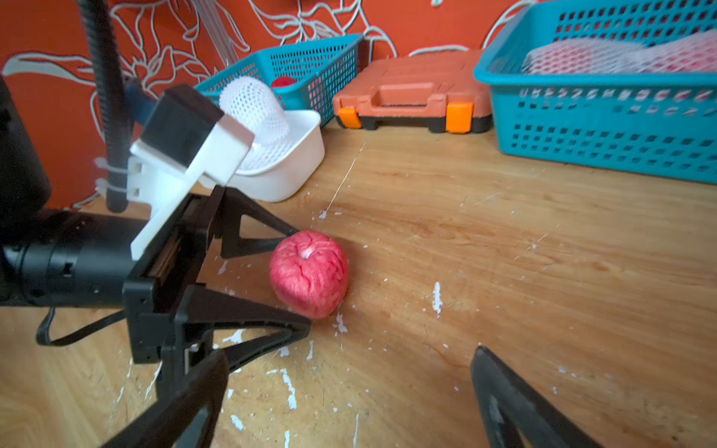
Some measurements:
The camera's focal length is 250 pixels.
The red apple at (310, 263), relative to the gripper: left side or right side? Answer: left
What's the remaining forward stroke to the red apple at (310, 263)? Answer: 111 millimetres
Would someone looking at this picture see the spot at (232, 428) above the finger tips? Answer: no
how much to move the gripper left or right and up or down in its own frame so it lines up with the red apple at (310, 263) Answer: 36 millimetres to the left, 39 millimetres down
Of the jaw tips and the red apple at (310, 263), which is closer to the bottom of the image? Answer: the jaw tips
